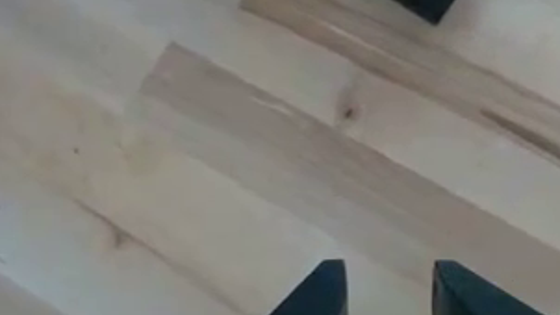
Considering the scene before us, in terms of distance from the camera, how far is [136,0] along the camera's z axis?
0.311 m

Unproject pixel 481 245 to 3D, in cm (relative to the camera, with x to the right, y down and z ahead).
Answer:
(8.9, 3.9, 26.0)

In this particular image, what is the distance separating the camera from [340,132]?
281 millimetres

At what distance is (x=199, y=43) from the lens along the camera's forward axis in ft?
0.988

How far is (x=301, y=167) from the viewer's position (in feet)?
0.919

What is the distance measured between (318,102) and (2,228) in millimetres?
159

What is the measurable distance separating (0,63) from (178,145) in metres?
0.101

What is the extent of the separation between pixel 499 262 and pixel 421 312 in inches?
1.61

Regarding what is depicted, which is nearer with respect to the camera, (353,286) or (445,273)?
(445,273)

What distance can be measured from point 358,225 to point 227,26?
11.6 centimetres

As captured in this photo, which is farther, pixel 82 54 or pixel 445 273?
pixel 82 54

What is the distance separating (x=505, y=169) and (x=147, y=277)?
0.556 ft

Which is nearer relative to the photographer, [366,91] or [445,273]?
[445,273]

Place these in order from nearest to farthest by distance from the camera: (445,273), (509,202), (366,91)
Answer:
(445,273) → (509,202) → (366,91)

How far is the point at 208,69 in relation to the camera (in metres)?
0.297

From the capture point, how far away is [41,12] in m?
0.317

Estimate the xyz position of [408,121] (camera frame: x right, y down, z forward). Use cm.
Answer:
(6.0, -1.7, 27.7)

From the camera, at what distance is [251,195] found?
0.281m

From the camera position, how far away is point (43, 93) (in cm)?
30.8

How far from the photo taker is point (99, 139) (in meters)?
0.298

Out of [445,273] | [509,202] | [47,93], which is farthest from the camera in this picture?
[47,93]

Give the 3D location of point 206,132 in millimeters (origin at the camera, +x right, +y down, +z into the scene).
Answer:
(-33, -11, 291)

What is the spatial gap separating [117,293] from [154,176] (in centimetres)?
5.6
